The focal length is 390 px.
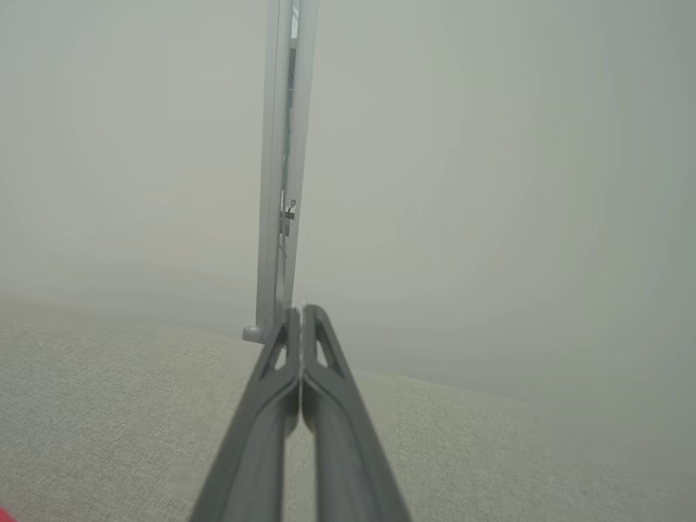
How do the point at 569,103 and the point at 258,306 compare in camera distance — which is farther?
the point at 258,306

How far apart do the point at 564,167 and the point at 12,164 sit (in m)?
1.030

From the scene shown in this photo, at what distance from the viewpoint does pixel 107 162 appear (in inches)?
27.65

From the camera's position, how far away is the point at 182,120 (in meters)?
0.657

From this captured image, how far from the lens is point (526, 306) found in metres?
0.645

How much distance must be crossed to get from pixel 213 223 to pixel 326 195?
0.219 meters

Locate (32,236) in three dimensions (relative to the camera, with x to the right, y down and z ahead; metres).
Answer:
(-0.710, -0.058, 0.786)

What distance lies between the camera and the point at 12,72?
0.687m

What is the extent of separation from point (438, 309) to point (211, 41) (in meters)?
0.574

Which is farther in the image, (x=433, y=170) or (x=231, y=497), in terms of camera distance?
(x=433, y=170)

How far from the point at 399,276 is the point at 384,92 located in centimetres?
28.8

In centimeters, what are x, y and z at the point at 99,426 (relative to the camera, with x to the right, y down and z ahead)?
(-19.1, 12.7, 26.8)

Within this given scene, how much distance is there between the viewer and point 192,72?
63.2 centimetres

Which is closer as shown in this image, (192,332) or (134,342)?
(134,342)

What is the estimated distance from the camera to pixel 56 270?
0.796 metres

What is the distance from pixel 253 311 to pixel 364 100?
41.8cm

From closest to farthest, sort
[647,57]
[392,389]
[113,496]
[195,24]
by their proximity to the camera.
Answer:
[113,496], [392,389], [647,57], [195,24]

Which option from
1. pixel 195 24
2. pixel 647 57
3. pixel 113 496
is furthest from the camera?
pixel 195 24

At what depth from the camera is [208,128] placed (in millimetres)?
653

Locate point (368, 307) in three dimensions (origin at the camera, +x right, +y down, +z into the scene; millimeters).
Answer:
(35, 85, 697)

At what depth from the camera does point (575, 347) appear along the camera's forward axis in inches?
25.49

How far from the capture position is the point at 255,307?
0.731m

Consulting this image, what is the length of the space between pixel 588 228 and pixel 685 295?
0.167 metres
